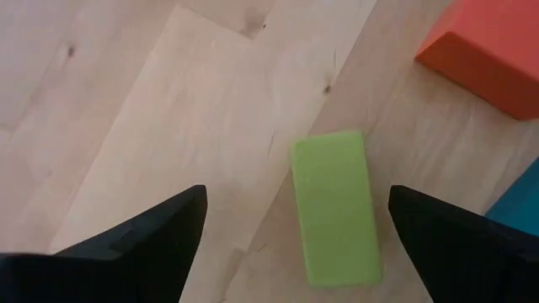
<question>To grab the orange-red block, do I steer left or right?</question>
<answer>right</answer>
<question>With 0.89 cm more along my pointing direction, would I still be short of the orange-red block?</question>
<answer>yes</answer>
